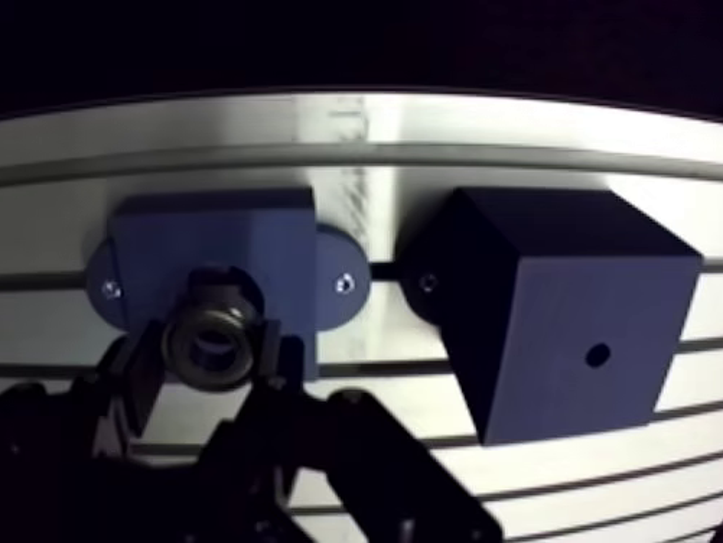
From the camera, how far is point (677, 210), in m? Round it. around 0.23 meters
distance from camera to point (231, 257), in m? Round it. around 0.20 meters
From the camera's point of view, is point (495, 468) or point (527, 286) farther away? point (495, 468)
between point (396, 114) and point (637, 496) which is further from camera point (637, 496)
